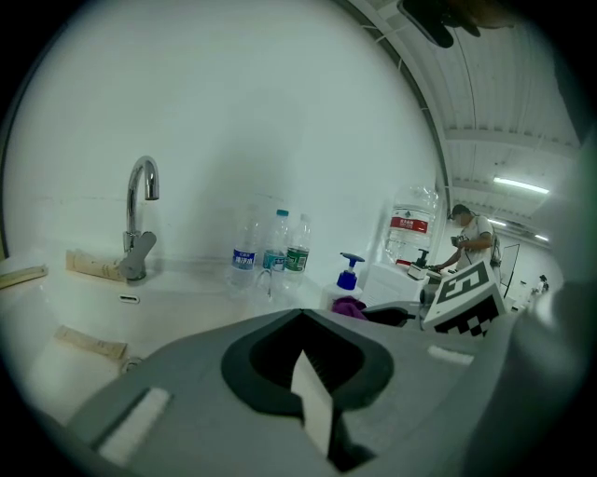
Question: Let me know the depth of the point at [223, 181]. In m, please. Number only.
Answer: 0.332

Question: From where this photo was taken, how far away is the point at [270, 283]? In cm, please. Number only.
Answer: 31.6

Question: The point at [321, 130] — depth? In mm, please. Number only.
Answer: 450

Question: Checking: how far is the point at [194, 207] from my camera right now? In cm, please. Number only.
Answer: 30.7

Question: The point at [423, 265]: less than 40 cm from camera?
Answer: no

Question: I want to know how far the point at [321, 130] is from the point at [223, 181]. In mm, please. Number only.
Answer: 397

